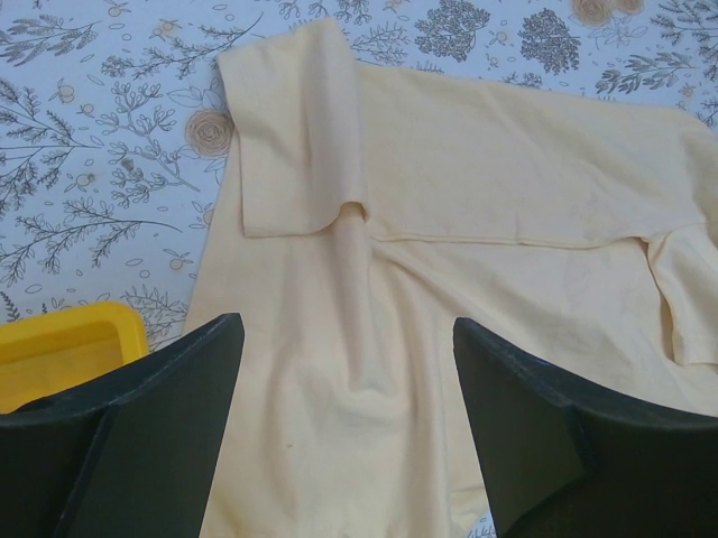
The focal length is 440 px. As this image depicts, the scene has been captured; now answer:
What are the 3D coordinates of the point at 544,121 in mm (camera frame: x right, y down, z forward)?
(166, -129, 372)

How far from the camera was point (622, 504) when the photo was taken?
0.061 metres

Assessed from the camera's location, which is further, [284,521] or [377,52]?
[377,52]

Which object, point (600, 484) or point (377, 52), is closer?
point (600, 484)

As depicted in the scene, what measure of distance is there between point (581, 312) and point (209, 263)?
29.1 cm

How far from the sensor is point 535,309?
1.133 ft

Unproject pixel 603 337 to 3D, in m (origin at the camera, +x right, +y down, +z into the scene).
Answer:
(0.201, 0.052, 0.348)

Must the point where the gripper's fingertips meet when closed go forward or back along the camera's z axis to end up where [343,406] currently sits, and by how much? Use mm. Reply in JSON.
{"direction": "forward", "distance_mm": 161}

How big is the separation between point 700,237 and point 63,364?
1.665 ft

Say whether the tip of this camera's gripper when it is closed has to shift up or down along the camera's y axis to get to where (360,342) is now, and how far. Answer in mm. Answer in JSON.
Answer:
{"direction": "down", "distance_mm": 31}

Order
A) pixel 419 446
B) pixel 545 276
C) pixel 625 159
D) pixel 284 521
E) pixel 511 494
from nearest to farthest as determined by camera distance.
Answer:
pixel 511 494
pixel 284 521
pixel 419 446
pixel 545 276
pixel 625 159

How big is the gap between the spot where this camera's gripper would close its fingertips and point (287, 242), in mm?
183

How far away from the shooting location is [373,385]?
31.7cm

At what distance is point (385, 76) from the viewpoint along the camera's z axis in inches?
14.05

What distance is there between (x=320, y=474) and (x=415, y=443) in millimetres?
71

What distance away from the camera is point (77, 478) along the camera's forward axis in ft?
0.202

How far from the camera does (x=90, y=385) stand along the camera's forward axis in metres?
0.086

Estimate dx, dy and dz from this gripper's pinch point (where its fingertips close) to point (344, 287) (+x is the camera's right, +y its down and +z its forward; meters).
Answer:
(-0.002, -0.008, 0.166)

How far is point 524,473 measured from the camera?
0.089 metres

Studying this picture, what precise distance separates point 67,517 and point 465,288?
30.7cm

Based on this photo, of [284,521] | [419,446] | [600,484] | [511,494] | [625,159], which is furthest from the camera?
[625,159]

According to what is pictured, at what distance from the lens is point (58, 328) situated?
0.784 ft

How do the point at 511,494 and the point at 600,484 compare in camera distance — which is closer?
the point at 600,484

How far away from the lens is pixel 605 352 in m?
0.345

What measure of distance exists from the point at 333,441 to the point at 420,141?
0.777ft

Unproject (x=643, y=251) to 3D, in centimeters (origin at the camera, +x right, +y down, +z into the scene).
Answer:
(24.7, -1.8, 36.7)

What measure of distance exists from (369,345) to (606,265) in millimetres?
211
